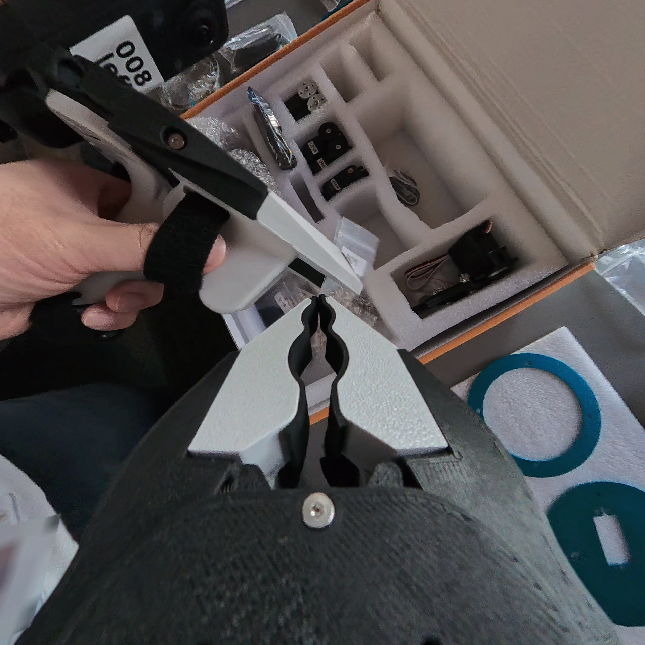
the point at (70, 488) → the open orange-edged box located at (488, 324) length (cm): 37
lens-to-open orange-edged box located at (488, 324) distance (cm): 21
the point at (174, 613)/the point at (70, 488) farther from lens: point at (70, 488)
the point at (599, 207) vs the point at (142, 17) farther: point at (599, 207)
camera depth of the point at (350, 449) (cm): 7
range to the point at (484, 5) (cm): 23
the point at (223, 70) z distance from camera (cm): 38
